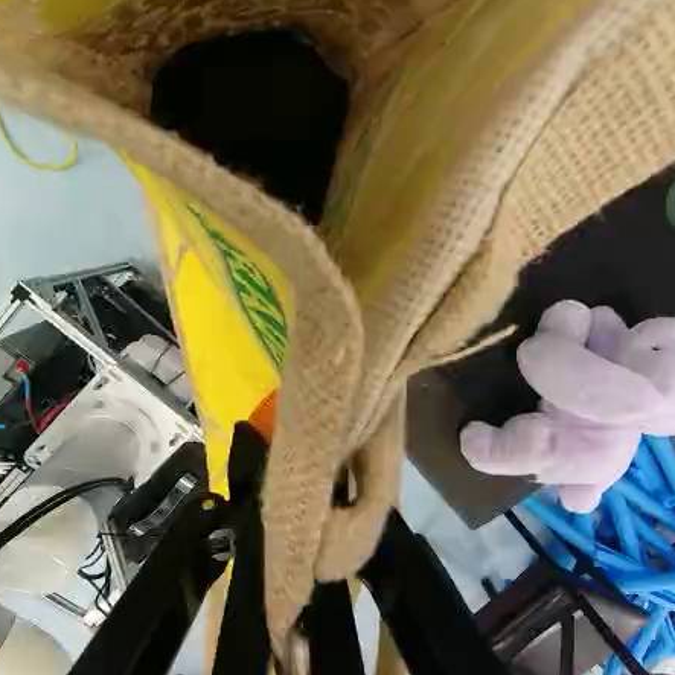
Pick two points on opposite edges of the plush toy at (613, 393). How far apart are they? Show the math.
Physical size ≈ 25.0 cm
Edge pixels: (552, 483), (665, 317)
Size in pixels = √((665 − 552)² + (483 − 317)²) = 201 px
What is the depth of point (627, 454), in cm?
44.9
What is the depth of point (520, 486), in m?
0.637
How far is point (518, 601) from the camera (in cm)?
108.8
